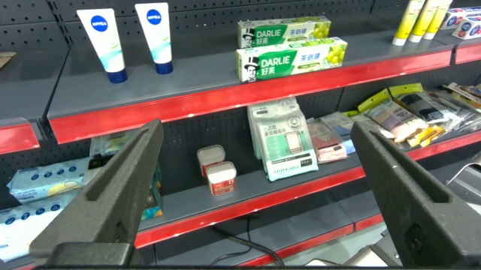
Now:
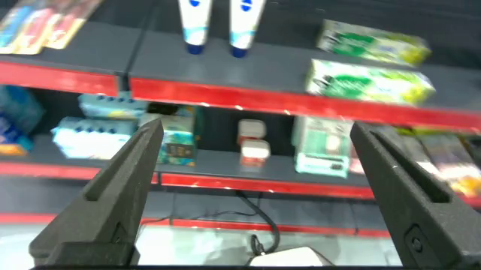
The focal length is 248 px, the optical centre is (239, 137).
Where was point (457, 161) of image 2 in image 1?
[404, 120]
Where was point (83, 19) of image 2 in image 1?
out of view
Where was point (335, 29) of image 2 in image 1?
[248, 26]
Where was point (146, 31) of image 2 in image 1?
[62, 77]
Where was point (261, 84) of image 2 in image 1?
[196, 87]
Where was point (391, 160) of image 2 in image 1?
on the gripper
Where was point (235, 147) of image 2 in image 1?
[201, 180]
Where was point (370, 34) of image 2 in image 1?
[281, 23]
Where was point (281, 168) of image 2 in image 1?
[254, 183]
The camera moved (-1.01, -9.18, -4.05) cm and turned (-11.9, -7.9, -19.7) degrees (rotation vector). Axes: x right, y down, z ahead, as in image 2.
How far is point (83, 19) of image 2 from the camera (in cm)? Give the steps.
Match in image 1: out of view, so can't triangulate
Depth ≈ 51.0 cm
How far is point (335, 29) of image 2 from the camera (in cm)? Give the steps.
Match in image 1: (248, 26)
Lens distortion: small
Without the rotation = (248, 26) rotated by (11.9, 7.9, 19.7) degrees = (338, -29)
Shift in y = -29 - 29 = -58 px
Pixels from centre = -29 - 137 = -166 px
Depth = (focal length * move down - pixels from centre * move ahead) / shift = (248 * (-9.18) - (-166) * (-4.05)) / (-58) = (-2276.64 - 672.3) / (-58) = -2948.94 / (-58) = 50.8 cm
